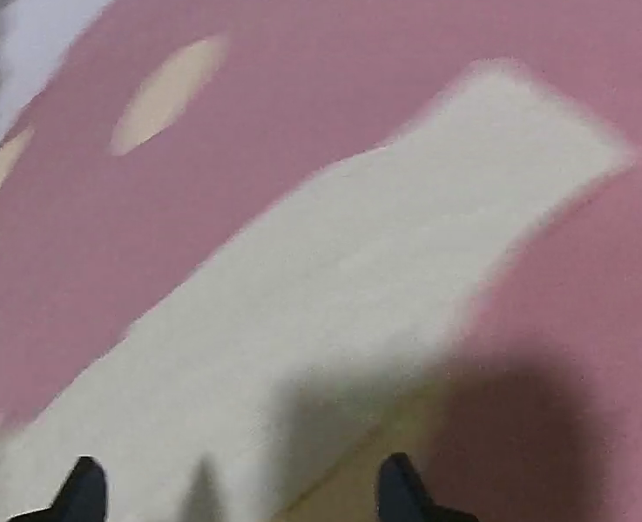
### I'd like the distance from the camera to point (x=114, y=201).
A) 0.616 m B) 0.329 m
B) 0.329 m

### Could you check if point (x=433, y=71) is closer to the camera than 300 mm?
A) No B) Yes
B) Yes

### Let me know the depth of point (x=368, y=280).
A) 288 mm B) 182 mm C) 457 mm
B) 182 mm

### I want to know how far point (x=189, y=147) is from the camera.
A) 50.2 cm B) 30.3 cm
B) 30.3 cm

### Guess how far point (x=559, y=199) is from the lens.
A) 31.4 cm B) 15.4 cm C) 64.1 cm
B) 15.4 cm

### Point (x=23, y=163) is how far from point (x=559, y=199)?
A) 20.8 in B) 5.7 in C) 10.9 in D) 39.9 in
A) 20.8 in

